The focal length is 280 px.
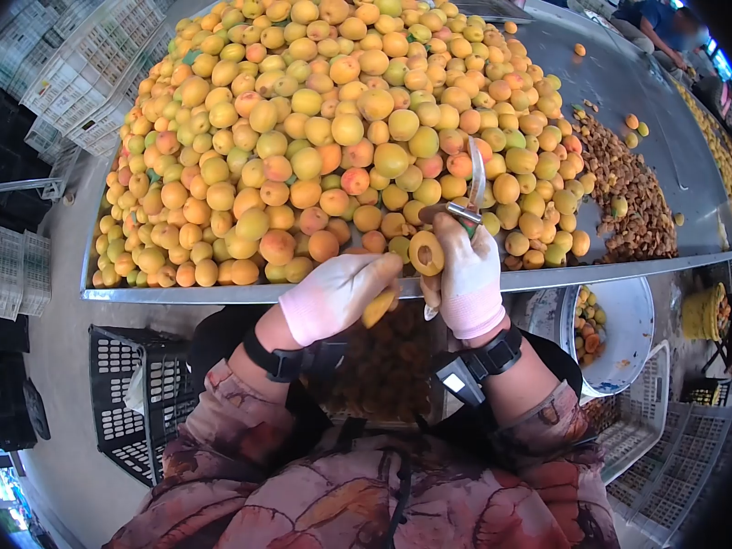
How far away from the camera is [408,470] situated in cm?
24.9

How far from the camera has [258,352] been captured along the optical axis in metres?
0.246

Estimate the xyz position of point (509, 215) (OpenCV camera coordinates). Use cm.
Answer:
(21.7, -8.7, 37.7)

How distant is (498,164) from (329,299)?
31.7cm

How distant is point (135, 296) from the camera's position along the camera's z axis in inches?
14.67

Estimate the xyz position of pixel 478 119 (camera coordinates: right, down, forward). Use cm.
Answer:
(17.0, -22.7, 34.7)

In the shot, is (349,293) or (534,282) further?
(534,282)

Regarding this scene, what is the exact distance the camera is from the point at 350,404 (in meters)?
0.550

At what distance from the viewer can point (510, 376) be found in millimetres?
238

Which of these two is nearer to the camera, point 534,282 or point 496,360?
point 496,360

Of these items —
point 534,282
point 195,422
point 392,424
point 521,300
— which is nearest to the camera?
point 195,422

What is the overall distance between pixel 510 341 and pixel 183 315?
923mm

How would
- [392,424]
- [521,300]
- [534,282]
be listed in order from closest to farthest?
1. [534,282]
2. [392,424]
3. [521,300]

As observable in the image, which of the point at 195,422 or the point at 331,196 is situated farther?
the point at 331,196

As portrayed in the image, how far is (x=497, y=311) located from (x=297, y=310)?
0.187m

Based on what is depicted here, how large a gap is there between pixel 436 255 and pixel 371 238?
0.148m

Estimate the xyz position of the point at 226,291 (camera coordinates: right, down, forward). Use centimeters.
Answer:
(-19.8, 2.6, 36.7)

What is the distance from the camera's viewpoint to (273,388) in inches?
10.23

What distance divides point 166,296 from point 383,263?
1.165ft

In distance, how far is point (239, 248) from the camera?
351mm

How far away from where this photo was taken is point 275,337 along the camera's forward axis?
0.803ft

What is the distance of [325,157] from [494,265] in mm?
256

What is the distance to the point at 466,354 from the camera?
262 millimetres
